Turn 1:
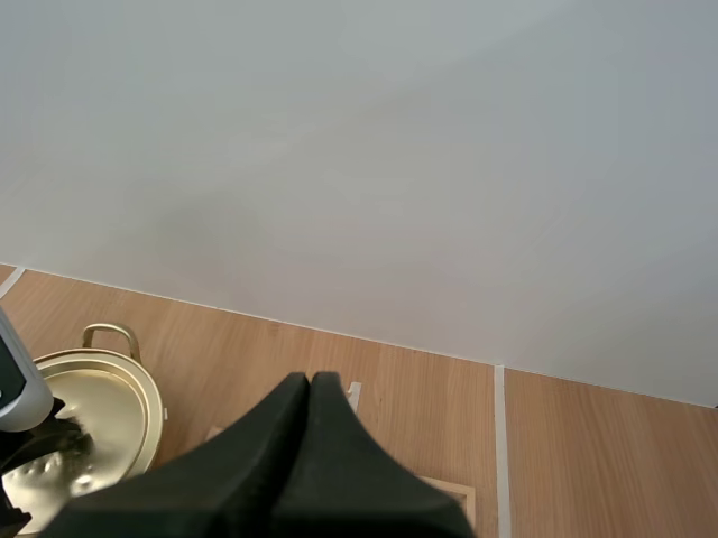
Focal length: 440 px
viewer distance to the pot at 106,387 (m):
0.395
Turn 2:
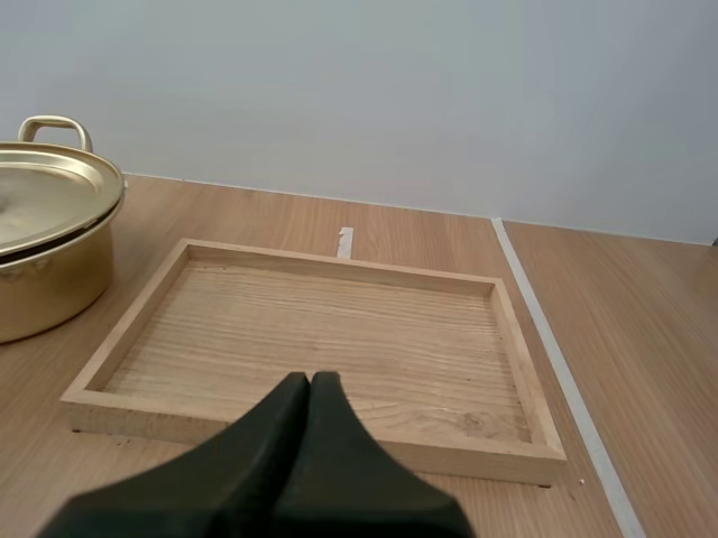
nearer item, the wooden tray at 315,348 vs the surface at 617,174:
wooden tray at 315,348
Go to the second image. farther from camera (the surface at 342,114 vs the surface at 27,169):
surface at 342,114
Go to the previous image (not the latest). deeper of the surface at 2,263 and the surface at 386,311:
surface at 2,263
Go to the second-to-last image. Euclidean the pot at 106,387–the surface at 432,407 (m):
0.327
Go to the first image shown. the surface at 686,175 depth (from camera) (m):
0.301
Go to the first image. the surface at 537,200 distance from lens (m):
0.340
